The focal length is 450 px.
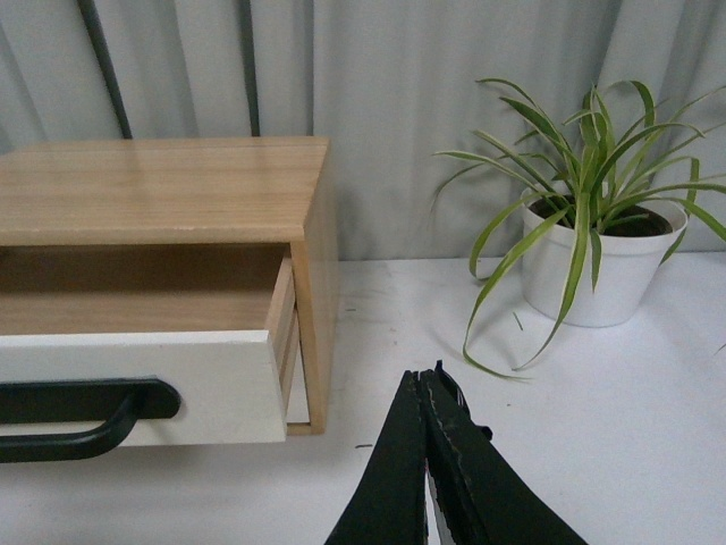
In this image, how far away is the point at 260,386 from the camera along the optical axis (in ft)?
0.769

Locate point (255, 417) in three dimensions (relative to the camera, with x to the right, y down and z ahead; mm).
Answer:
(-59, 76, 245)

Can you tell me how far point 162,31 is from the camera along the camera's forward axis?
505mm

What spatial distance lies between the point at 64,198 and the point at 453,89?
0.429m

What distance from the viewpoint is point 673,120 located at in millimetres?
545

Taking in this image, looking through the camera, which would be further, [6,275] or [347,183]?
[347,183]

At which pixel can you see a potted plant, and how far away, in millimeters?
[590, 245], 450 millimeters

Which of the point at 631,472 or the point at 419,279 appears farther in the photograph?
the point at 419,279

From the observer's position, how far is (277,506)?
0.351 metres

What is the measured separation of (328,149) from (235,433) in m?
0.332

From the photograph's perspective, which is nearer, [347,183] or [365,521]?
[365,521]

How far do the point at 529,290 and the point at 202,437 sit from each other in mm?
453

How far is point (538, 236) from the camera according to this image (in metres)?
0.470

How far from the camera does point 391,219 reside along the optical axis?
64.8 cm

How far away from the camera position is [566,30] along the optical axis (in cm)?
52.1

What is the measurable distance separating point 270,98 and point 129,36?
0.163m

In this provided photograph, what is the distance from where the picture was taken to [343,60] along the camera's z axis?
1.726ft

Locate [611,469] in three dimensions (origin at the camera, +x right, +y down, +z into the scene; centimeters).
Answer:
(20.9, 16.2, 37.8)
